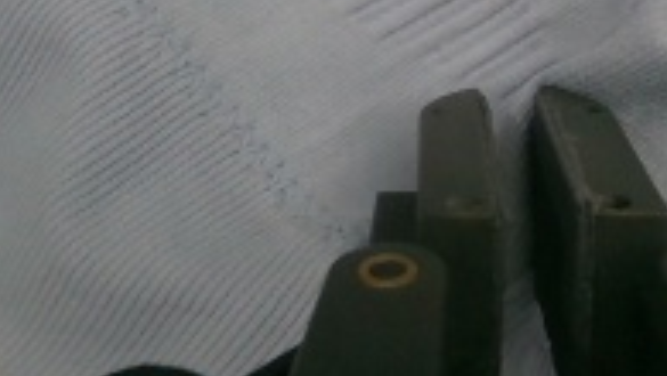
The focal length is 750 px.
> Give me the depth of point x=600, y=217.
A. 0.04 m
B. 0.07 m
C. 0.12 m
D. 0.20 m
B
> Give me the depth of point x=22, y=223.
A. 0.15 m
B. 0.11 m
B
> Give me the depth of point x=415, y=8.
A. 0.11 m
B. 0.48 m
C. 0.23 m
A
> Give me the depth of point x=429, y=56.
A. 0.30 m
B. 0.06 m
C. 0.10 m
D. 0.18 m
C
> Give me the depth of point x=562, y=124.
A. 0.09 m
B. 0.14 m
A
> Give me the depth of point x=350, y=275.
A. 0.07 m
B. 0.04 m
A
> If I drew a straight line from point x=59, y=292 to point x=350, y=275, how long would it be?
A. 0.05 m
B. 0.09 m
A
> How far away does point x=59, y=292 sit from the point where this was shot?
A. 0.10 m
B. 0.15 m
A
